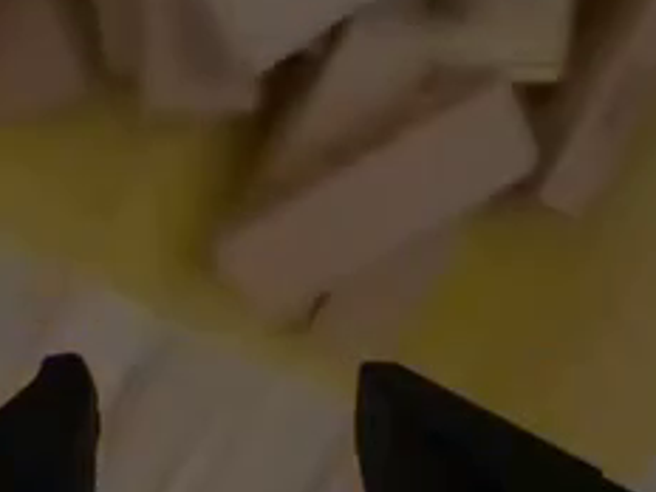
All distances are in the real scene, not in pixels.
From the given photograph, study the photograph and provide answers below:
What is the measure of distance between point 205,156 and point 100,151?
0.086 feet

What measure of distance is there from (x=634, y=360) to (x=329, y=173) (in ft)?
0.46

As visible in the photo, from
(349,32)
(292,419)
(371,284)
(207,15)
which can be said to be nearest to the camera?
(207,15)

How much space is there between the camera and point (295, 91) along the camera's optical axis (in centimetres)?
21.7

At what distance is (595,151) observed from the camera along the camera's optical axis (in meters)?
0.25

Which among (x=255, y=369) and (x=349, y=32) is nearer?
(x=349, y=32)

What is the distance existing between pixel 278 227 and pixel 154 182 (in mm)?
38

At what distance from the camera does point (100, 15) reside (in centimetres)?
19.8

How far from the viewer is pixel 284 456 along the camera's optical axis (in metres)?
0.26

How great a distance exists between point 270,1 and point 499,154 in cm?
6.6

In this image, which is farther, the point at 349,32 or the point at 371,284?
the point at 371,284

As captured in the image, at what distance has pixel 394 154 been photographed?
0.21 meters

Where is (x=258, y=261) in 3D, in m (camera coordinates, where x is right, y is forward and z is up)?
(-0.016, 0.207, -0.004)

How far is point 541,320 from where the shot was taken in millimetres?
285

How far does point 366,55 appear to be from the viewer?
212mm

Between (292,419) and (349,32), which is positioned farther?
(292,419)

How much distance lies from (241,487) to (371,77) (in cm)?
11.7

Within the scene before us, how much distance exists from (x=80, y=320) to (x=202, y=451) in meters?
0.05

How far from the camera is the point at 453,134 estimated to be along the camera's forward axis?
21.3 centimetres

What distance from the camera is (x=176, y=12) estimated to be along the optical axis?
0.619 feet

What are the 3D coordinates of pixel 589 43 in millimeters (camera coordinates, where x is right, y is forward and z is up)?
(66, 255, 53)

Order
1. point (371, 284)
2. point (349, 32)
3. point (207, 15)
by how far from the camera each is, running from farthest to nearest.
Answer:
point (371, 284) > point (349, 32) > point (207, 15)

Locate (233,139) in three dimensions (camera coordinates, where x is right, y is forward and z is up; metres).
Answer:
(-0.024, 0.228, 0.026)
